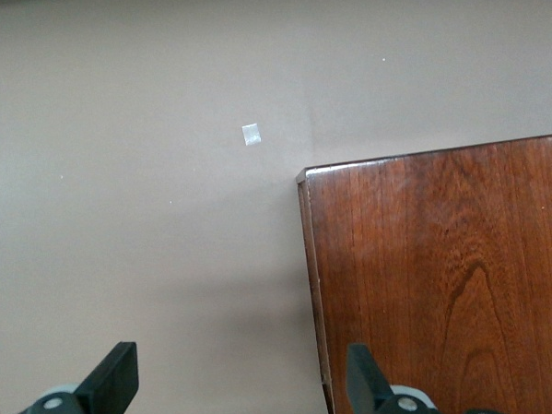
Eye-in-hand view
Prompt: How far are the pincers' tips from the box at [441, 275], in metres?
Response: 0.267 metres

